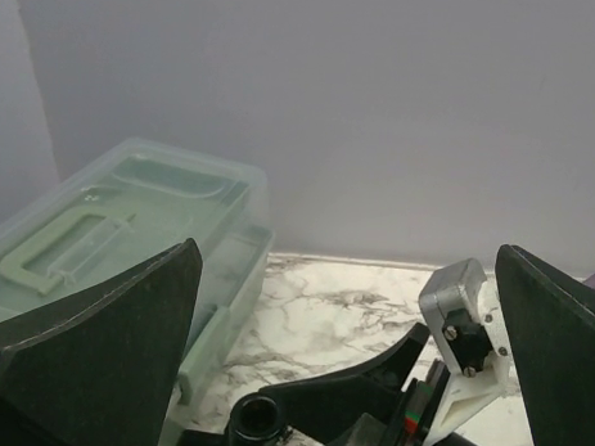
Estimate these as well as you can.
Ignoring left-right and up-down, how far ahead of the fingers along the gripper's pointing direction is the translucent plastic box located at (150, 196) in mm? Digits only.
260
Compared with the jaws, is the translucent plastic box located at (150, 196) on the left or the right?
left
